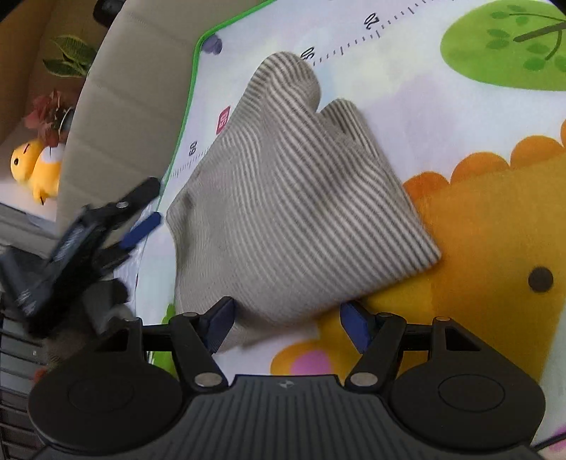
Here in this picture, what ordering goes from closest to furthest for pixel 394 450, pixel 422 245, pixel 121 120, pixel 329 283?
1. pixel 394 450
2. pixel 422 245
3. pixel 329 283
4. pixel 121 120

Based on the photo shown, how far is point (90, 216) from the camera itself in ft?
0.485

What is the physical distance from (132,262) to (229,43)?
627 mm

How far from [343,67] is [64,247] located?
30.1 centimetres

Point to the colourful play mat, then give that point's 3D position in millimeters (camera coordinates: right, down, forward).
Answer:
(478, 219), at (102, -12, 114)

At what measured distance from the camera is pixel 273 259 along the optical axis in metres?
0.143

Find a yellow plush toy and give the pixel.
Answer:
[32, 170]

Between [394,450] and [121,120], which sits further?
[121,120]

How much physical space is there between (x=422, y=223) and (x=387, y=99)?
0.112 m

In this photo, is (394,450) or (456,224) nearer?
(394,450)

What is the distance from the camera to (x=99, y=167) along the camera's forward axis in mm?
619

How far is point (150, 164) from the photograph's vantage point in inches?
25.74

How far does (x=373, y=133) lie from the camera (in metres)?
0.184

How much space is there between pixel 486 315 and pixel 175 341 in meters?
0.137

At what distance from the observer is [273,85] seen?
0.404ft

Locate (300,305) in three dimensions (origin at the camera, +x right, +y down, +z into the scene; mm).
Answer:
(8, 36, 145)

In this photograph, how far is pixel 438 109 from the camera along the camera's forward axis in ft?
0.474

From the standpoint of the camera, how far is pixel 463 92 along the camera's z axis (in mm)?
130

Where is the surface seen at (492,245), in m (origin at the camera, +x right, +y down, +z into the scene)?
(0.106, 0.002, 0.105)
